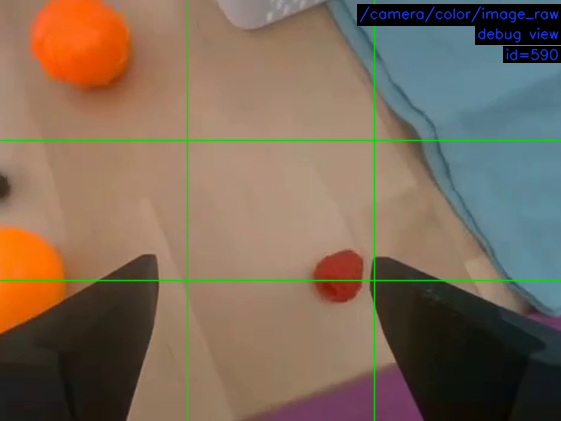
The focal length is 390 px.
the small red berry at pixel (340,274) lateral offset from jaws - right by 1.6 inches
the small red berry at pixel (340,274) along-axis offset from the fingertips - 2.7 inches
